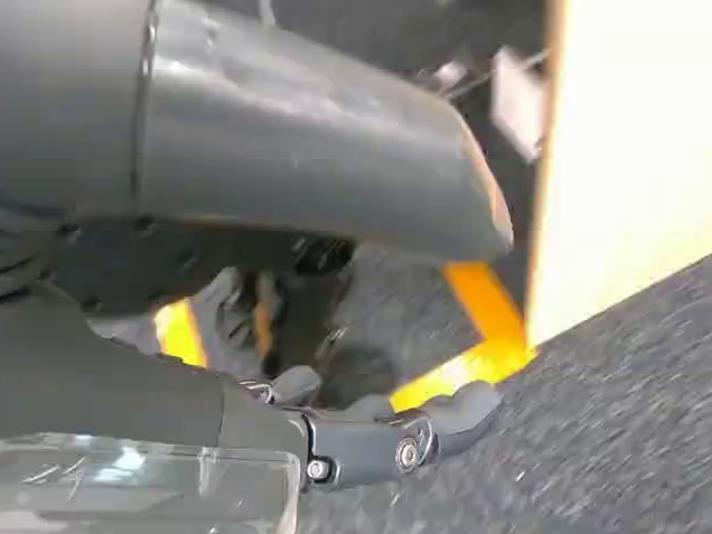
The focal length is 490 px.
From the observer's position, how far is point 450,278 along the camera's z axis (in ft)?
2.393

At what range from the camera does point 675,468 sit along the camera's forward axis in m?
0.562

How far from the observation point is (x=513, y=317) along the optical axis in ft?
2.255

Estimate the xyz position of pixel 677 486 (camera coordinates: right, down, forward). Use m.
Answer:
(0.381, 0.260, 0.553)

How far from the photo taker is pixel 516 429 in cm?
61.8

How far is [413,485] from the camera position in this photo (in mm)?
603

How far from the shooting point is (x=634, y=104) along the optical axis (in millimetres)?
350

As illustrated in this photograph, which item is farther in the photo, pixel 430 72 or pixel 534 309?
pixel 430 72

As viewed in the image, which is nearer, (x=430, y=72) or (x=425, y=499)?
(x=425, y=499)

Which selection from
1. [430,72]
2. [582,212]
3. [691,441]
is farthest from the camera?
[430,72]

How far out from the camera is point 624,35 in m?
0.294

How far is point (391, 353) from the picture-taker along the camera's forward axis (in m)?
0.688

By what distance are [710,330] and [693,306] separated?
0.127ft

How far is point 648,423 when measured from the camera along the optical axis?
593 millimetres

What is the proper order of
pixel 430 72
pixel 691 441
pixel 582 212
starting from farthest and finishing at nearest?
pixel 430 72
pixel 691 441
pixel 582 212

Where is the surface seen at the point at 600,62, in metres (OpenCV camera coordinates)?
(0.157, -0.131, 0.304)

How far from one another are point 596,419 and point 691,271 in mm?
269

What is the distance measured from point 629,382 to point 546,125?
43.8 centimetres

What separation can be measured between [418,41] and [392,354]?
706 mm

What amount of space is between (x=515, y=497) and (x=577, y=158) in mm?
419

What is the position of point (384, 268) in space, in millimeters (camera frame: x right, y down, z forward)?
(45, 2, 755)

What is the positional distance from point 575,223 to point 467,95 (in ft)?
1.881

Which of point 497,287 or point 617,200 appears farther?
point 497,287
